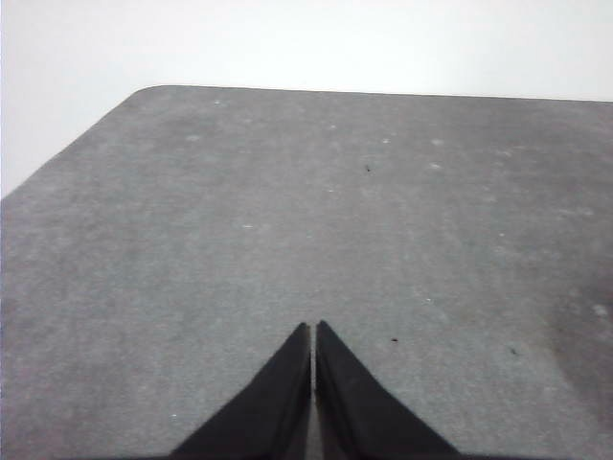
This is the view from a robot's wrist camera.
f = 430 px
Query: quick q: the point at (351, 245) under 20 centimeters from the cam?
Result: No
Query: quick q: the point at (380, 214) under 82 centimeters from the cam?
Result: Yes
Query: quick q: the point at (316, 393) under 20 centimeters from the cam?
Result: Yes
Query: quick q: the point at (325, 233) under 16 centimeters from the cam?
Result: No
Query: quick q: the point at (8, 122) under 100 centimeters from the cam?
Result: Yes
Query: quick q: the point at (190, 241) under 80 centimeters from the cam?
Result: Yes
